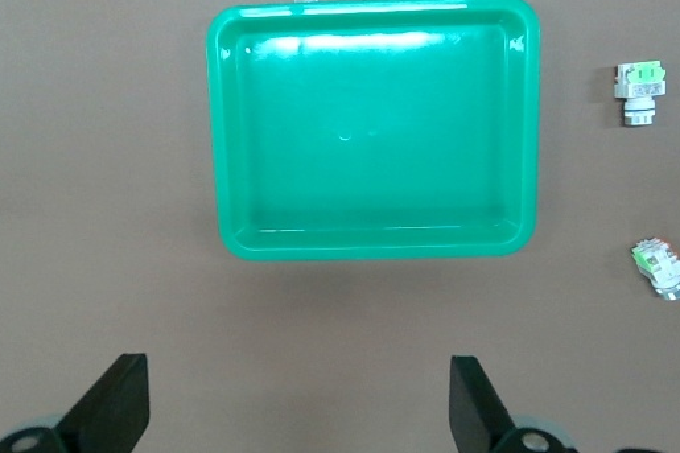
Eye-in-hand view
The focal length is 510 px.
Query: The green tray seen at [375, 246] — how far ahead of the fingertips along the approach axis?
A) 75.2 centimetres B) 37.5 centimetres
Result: B)
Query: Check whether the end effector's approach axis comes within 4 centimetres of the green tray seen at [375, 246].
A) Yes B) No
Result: B)
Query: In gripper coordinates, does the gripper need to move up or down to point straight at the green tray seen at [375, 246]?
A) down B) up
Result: A)
